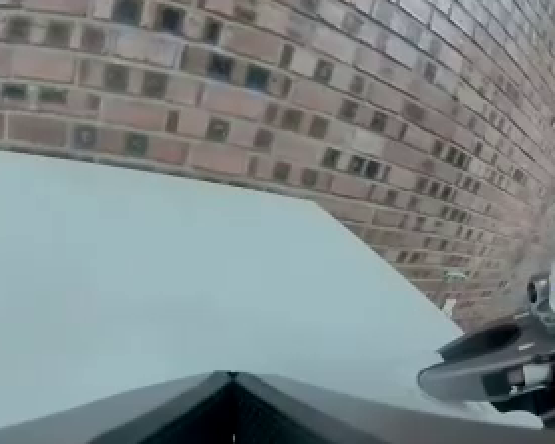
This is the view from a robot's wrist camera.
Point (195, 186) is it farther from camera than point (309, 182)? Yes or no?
no
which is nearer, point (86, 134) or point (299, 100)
point (86, 134)
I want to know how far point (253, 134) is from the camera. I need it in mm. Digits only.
615
